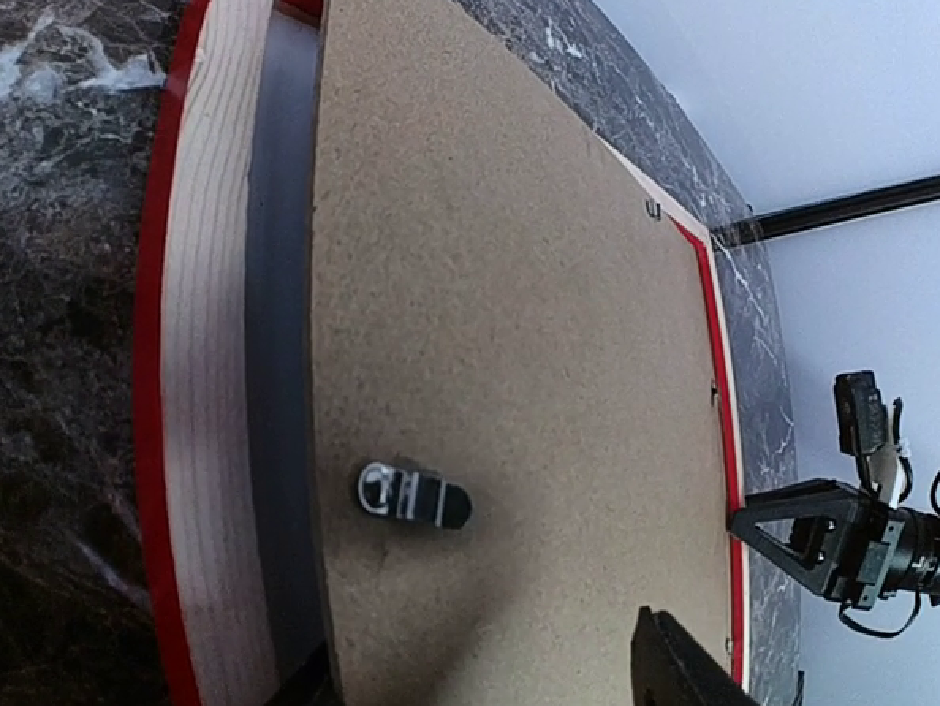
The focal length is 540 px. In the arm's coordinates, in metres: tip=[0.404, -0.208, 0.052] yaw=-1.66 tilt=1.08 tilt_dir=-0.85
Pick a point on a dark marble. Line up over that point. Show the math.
Dark marble: at (86, 37)
Going straight down, the gripper lands at: (432, 628)
Offset right in the picture ≈ -0.090 m
Offset up in the picture ≈ 0.113 m
Picture right, in the arm's axes = (cos(yaw), sin(yaw)) = (cos(-1.66), sin(-1.66)) = (-0.089, -0.996)
Picture up, in the arm's axes = (-sin(yaw), cos(yaw)) = (0.996, -0.089)
Move = offset right · picture right + offset up · picture up = -0.090 · (-0.089, -0.996) + 0.113 · (0.996, -0.089) = (0.121, 0.080) m
New position = tip + move = (0.404, -0.208) + (0.121, 0.080) = (0.525, -0.128) m
Distance to move = √(0.121² + 0.080²) = 0.145 m
Lined up already (within 0.02 m)? 0.145 ≥ 0.02, so no
